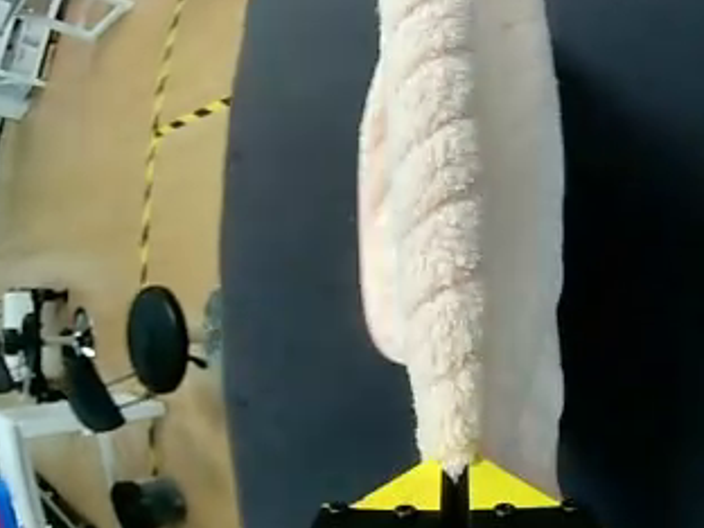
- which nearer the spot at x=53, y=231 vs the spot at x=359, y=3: the spot at x=359, y=3
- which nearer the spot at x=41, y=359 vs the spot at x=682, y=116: the spot at x=682, y=116
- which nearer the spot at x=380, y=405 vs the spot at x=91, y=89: the spot at x=380, y=405
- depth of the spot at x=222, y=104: 1.61 m
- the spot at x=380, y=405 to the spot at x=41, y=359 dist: 2.35 m
